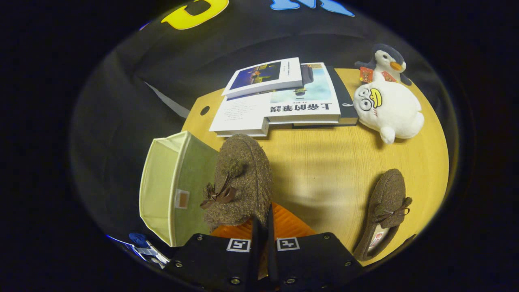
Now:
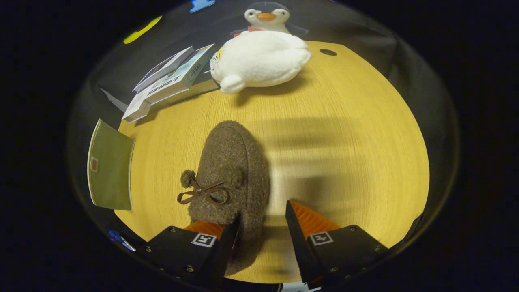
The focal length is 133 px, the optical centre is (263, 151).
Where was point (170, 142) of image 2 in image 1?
[317, 175]
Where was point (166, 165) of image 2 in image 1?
[314, 199]
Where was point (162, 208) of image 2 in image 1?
hidden
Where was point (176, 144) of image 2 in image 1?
[326, 178]
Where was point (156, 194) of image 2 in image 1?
hidden
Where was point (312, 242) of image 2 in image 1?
on the gripper
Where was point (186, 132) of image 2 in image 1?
[336, 167]
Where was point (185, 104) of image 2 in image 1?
[320, 133]
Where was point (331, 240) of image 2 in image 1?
on the gripper
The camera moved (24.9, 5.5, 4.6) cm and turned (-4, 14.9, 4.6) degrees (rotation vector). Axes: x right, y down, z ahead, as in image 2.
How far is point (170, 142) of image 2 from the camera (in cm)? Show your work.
In image 1: (317, 175)
Lens distortion: too large to triangulate
Depth ≈ 24.1 cm
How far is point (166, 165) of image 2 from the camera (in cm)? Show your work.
In image 1: (314, 199)
Lens distortion: too large to triangulate
Depth ≈ 22.3 cm
